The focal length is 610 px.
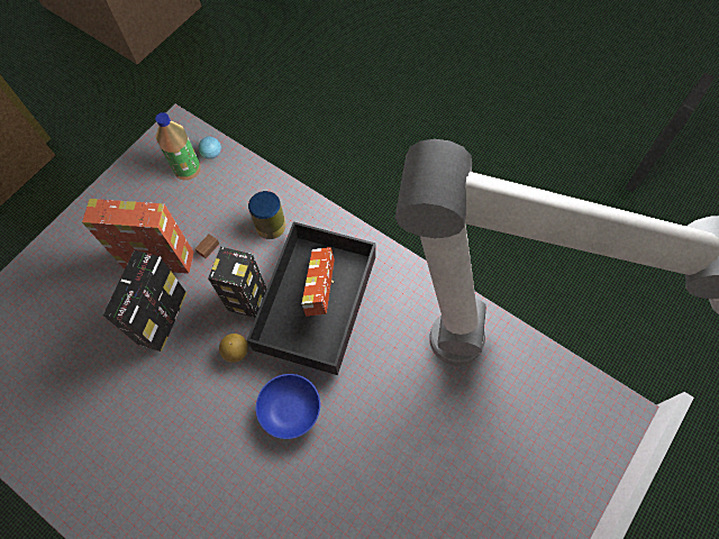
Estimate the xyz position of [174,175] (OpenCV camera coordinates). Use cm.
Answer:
(-47.3, -24.0, 155.6)

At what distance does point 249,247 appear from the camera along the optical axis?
1469mm

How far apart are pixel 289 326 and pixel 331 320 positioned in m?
0.098

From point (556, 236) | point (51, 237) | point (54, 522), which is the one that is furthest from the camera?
point (51, 237)

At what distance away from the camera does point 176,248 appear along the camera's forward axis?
1.348 metres

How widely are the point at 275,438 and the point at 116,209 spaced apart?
581 mm

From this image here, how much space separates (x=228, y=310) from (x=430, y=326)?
0.464 metres

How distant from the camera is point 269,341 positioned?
1368mm

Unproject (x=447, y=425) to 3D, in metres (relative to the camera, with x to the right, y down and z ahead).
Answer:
(0.187, 0.330, 1.289)

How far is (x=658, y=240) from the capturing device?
0.866m

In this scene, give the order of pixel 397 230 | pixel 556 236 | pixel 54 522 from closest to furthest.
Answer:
pixel 556 236 → pixel 54 522 → pixel 397 230

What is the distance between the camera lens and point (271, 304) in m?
1.394

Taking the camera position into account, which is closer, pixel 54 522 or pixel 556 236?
pixel 556 236

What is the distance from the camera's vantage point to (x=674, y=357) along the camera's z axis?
2.299 metres

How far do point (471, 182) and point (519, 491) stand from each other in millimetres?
735

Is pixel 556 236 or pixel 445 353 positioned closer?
pixel 556 236

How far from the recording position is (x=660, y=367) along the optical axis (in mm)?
2284

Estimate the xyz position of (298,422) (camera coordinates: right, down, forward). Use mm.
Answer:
(-130, 326, 1292)

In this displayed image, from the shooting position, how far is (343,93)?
111.74 inches

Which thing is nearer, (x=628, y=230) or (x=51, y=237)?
(x=628, y=230)

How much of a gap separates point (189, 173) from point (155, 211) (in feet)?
1.004

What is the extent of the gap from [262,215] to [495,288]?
4.307 feet

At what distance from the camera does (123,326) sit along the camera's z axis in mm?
1230
